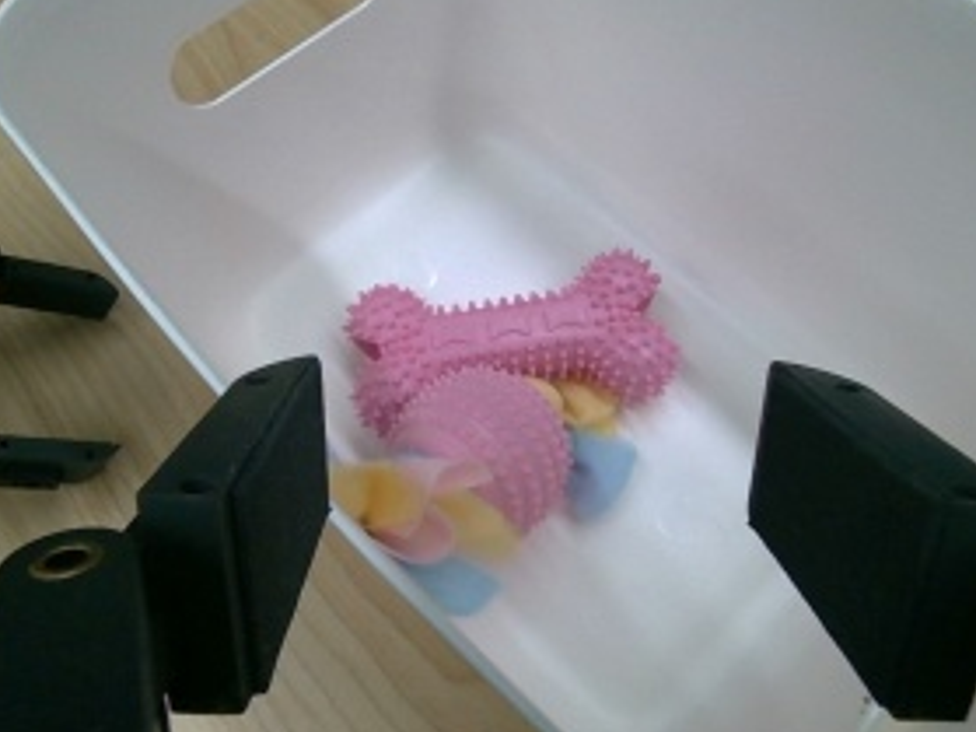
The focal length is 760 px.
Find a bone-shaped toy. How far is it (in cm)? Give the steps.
Pixel: (568, 334)
Edge pixels: (367, 357), (655, 322)
Size in pixels = √((655 - 367)² + (357 - 322)²) = 290 px
Actual size ≈ 10.4 cm
Distance from the camera = focal length × actual size / size in pixels = 760 × 10.4 / 290 = 27.3 cm
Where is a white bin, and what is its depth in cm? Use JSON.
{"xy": [914, 204], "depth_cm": 21.4}
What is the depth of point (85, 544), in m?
0.067
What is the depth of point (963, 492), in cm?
6.9
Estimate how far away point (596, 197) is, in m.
0.315
